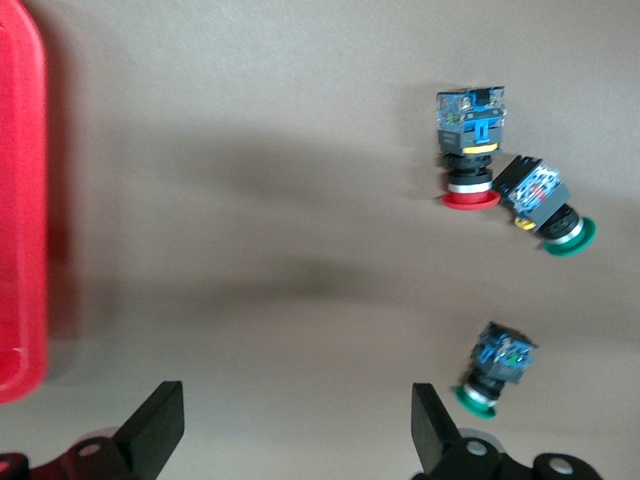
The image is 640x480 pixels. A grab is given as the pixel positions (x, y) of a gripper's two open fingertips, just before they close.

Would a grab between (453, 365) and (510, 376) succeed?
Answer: Yes

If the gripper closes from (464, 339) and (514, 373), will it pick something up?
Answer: Yes

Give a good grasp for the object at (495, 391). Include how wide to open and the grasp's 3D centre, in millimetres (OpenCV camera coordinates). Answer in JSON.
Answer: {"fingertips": [[448, 366], [504, 396]], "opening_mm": 76, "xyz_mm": [143, 127, 356]}

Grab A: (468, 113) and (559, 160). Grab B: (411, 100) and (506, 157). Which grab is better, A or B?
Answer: B

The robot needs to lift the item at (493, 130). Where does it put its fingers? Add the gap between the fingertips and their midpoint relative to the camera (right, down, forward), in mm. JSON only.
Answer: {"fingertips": [[414, 138], [506, 160]], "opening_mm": 73, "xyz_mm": [98, -67, 273]}

